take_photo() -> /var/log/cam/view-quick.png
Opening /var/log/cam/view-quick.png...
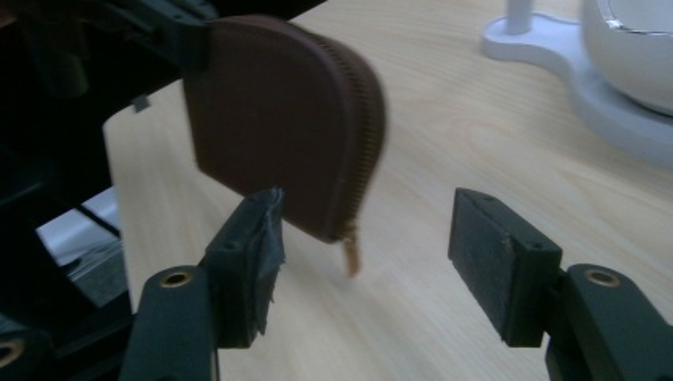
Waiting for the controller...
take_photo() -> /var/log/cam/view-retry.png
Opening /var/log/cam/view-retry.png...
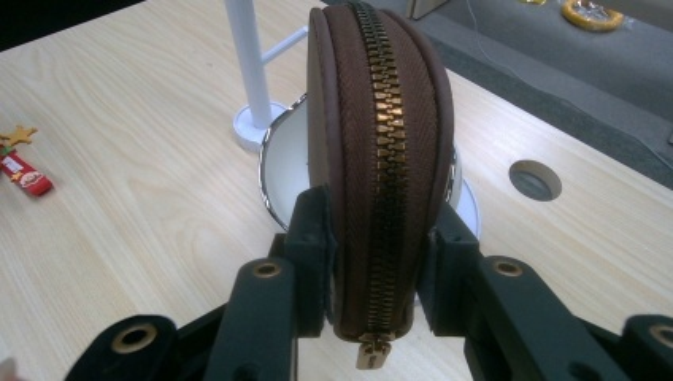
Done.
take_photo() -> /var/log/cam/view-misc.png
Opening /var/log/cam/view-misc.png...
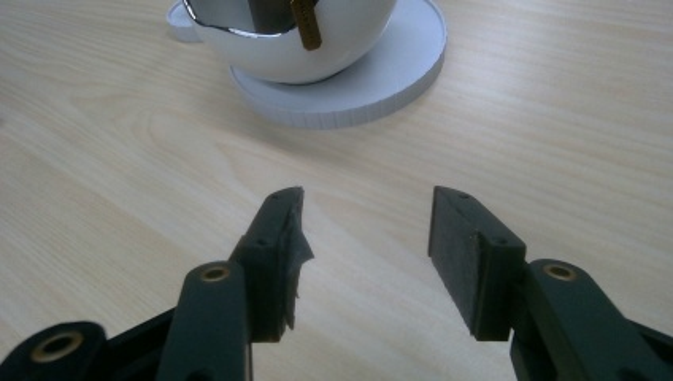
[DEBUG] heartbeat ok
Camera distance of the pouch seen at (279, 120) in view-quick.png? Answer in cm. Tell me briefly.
About 15.4 cm.
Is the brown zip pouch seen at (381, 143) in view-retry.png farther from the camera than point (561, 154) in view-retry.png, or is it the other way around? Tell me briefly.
Probably point (561, 154) in view-retry.png.
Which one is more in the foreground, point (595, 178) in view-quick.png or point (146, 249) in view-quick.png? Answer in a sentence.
Point (595, 178) in view-quick.png sits closer.
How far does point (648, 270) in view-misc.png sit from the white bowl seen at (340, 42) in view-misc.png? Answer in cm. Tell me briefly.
Just about 18.6 cm.
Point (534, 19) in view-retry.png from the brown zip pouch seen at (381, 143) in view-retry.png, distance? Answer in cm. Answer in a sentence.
I'd say 227.5 cm.
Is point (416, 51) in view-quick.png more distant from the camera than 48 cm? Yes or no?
No.
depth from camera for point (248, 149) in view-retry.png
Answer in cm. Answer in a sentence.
That's 33.7 cm.
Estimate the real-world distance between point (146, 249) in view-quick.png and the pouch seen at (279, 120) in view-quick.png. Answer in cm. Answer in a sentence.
The distance is about 17.9 cm.
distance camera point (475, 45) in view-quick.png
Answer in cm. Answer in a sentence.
I'd estimate 31.4 cm.
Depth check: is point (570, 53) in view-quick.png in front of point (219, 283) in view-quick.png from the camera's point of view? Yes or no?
No.
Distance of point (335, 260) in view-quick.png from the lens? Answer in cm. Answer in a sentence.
The depth is 20.4 cm.
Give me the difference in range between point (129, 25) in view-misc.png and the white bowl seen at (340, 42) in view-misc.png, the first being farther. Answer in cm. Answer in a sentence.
Depth difference is 15.5 cm.
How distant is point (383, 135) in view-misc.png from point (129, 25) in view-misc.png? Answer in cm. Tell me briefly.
Just about 29.8 cm.
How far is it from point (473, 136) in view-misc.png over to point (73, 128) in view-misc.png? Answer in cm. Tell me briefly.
About 29.7 cm, straight-line.
